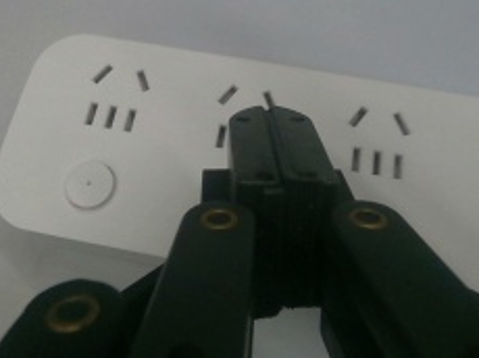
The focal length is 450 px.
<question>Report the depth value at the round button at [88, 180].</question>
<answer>about 5.3 inches</answer>
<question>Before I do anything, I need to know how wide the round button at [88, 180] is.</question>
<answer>about 0.6 inches</answer>
